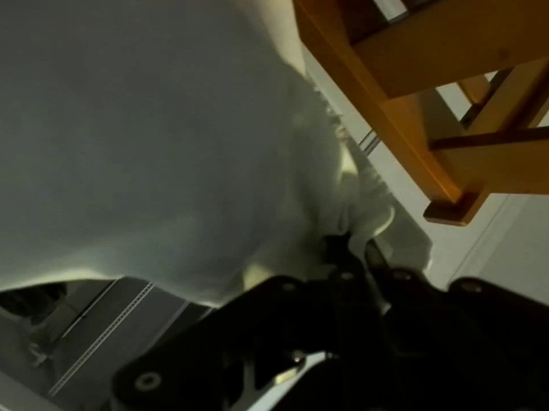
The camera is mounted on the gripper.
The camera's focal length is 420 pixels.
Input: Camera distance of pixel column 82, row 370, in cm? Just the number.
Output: 126.5
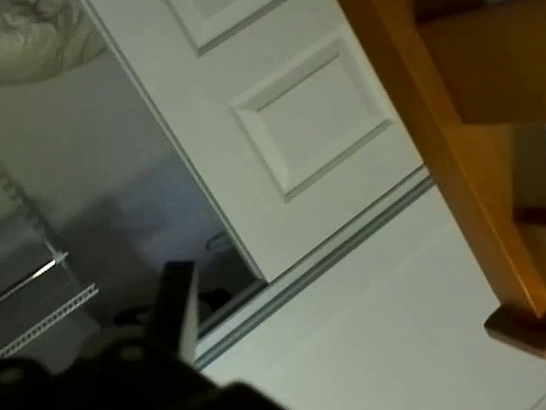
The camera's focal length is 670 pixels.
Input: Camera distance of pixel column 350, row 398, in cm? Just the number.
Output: 130.6
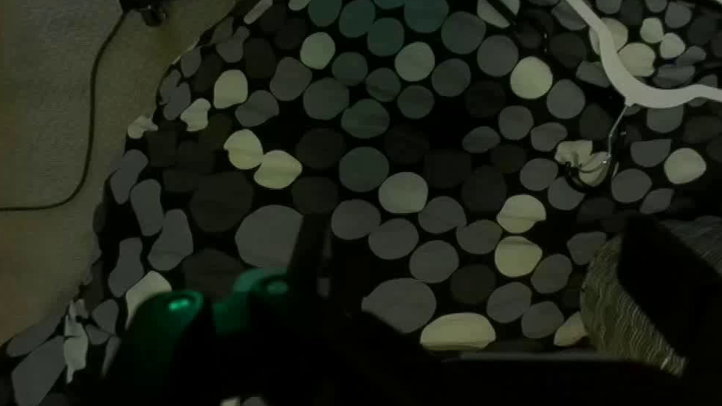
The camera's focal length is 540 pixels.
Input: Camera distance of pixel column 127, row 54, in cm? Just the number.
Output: 127.9
